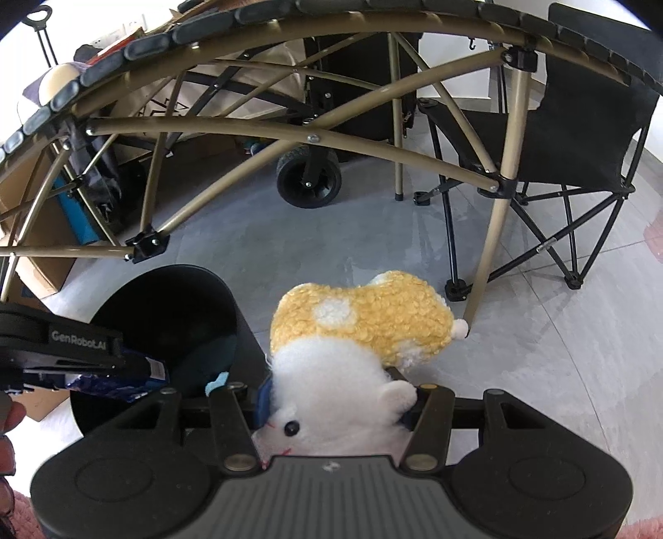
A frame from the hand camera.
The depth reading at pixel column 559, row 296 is 0.536 m.
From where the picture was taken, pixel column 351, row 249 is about 0.684 m away.
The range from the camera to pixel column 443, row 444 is 0.062 m.
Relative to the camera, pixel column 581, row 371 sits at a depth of 0.427 m.
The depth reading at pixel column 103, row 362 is 0.121 m.
